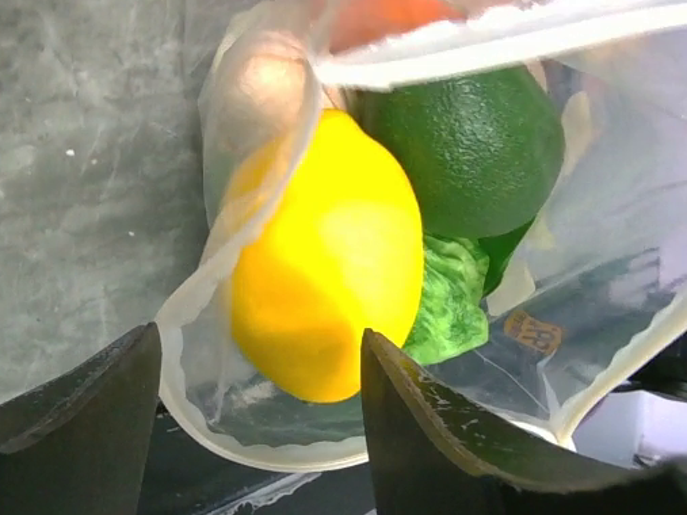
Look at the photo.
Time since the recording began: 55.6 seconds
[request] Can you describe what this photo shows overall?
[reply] An open, see-through bag holds several pieces of produce or toy food, including a lemon, a rounded green item and something leafy. Two dark gripper fingers reach in from the bottom of the view. A mottled grey surface is visible on the left.
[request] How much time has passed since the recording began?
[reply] 55.6 seconds have passed since the recording began.
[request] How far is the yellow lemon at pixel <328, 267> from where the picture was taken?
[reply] It's about 157 millimeters away.
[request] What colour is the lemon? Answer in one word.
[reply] Yellow
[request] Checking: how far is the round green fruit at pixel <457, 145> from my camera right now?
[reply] That's 189 millimeters.
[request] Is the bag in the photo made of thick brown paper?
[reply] No, the bag is made of translucent plastic.
